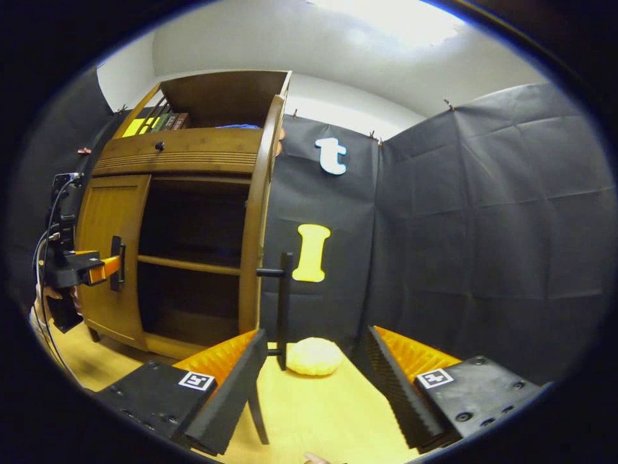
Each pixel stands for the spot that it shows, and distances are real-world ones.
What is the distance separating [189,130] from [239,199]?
0.950ft

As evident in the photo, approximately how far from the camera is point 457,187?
65.0cm

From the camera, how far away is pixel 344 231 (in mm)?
1096

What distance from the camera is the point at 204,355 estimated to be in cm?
8.8

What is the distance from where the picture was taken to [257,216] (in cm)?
14.3

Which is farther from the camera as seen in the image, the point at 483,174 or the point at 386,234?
the point at 386,234

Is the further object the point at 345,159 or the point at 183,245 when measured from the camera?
the point at 345,159

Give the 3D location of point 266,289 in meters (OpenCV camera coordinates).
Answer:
(-0.204, 0.311, 0.943)

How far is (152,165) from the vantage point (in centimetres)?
37.7

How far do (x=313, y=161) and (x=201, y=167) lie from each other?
791 mm

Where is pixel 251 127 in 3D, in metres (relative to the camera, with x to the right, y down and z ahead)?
(-0.164, -0.337, 0.499)

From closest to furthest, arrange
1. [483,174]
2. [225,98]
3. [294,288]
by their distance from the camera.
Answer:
1. [483,174]
2. [225,98]
3. [294,288]

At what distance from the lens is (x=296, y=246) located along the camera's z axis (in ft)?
3.342

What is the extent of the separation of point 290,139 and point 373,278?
3.302 feet

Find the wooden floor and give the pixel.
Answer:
(313, 412)

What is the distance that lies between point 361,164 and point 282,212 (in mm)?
601

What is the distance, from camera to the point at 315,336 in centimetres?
101.2

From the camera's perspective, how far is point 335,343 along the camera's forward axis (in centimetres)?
104.0
